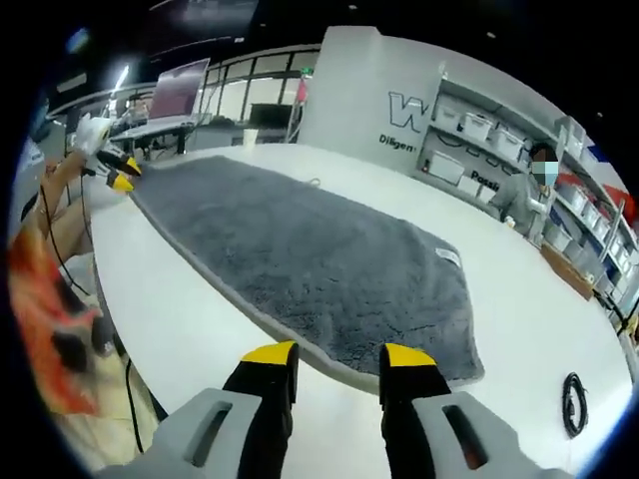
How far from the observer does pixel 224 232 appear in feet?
0.801

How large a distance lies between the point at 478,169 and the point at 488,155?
0.808 feet

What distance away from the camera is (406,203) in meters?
0.565

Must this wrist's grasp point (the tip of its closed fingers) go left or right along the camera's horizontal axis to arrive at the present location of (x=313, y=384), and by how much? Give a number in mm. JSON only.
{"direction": "left", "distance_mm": 23}

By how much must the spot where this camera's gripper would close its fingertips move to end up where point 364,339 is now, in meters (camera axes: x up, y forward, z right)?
(-0.018, 0.031, 0.017)

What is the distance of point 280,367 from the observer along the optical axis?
0.258 ft

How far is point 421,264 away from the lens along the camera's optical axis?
0.915 ft

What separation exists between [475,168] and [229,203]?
2.789m

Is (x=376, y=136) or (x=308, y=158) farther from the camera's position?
(x=376, y=136)

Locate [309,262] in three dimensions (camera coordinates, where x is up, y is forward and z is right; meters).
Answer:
(-0.016, 0.231, -0.022)

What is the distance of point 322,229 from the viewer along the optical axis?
0.305 meters

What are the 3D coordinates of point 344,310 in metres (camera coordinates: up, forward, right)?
(-0.055, 0.182, 0.014)

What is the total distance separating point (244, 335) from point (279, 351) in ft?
0.230

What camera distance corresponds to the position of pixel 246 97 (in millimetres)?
3401

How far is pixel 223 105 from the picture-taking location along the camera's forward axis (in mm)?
3650

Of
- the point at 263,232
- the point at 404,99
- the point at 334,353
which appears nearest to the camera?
the point at 334,353

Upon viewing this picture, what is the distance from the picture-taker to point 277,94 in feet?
10.403

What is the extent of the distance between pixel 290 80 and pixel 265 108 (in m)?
0.751

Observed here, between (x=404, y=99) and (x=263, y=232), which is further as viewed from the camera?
(x=404, y=99)

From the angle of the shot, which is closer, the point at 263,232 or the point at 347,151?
the point at 263,232

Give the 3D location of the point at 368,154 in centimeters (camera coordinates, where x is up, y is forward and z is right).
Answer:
(126.7, 259.7, 52.6)

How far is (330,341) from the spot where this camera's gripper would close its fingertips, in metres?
0.031

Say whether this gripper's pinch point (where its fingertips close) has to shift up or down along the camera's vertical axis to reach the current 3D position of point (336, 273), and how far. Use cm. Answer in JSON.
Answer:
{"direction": "up", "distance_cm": 2.9}

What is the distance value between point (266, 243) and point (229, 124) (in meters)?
2.772

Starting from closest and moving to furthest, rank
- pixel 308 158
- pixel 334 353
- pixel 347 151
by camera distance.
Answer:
pixel 334 353 < pixel 308 158 < pixel 347 151

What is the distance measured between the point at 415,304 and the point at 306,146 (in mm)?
1230

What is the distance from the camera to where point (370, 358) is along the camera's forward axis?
14.4 cm
